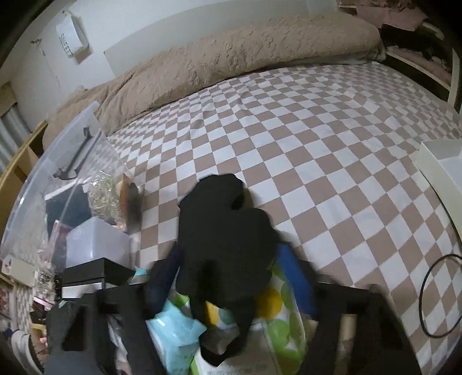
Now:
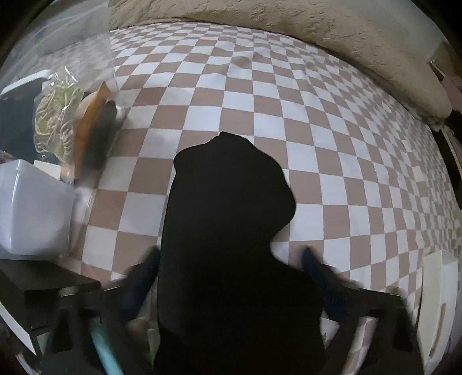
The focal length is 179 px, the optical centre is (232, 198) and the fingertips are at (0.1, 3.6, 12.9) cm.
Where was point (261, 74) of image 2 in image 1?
[211, 125]
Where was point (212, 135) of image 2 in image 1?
[193, 177]
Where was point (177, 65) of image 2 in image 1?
[160, 147]
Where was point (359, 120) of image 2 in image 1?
[293, 107]
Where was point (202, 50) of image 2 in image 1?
[171, 129]
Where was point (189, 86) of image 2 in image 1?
[172, 156]
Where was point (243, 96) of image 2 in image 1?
[203, 146]
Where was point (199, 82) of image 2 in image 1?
[176, 151]
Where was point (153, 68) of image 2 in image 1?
[147, 155]
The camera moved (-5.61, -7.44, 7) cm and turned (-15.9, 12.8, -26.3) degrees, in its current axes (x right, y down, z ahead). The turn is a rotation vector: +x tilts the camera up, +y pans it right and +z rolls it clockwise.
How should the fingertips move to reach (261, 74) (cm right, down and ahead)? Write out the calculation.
In image 1: (211, 125)
Lens distortion: too large to triangulate
Depth by eye ~ 18.9 cm
Right of the camera ~ 3.7 cm
Down from the camera ~ -16.0 cm
From the fingertips = (right, down, depth) - fingertips = (3.7, -16.0, 18.9) - (0.1, 3.6, 12.9) = (3.6, -19.6, 6.0) cm
Between the fingers? no
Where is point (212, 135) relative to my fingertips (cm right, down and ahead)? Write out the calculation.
In image 1: (193, 177)
Lens distortion: small
Without the rotation = (193, 177) rotated by (15.9, -12.8, 26.3) degrees = (172, 93)
Parallax in y = 93 - 135 = -42 px
Pixels from centre = 93 - 198 = -105 px
Depth = (focal length * move down - pixels from centre * move ahead) / parallax = (179 * (-7.44) - (-105) * 7) / (-42) = (-1331.76 - (-735)) / (-42) = -596.76 / (-42) = 14.2 cm
Right of the camera ~ -1.7 cm
Down from the camera ~ -5.2 cm
From the fingertips = (right, down, depth) - fingertips = (-1.7, -5.2, 14.2) - (0.1, 3.6, 12.9) = (-1.8, -8.8, 1.3) cm
Between the fingers? no
